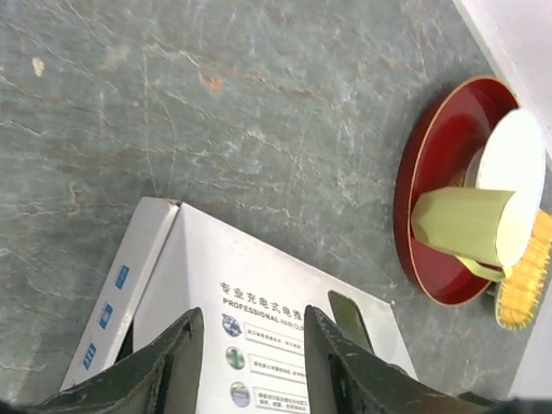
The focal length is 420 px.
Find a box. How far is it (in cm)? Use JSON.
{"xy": [180, 261], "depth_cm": 25.4}
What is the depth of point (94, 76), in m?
0.283
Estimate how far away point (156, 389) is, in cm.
8.1
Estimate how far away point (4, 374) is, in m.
0.286
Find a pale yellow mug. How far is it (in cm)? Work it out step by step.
Pixel: (478, 225)
Edges: (421, 195), (525, 247)
Apparent span = sqrt((525 - 421)^2 + (247 - 195)^2) = 116 px
Real span: about 12.5 cm
Distance from the camera = focal length * real span / apparent span = 420 * 12.5 / 116 = 45.3 cm
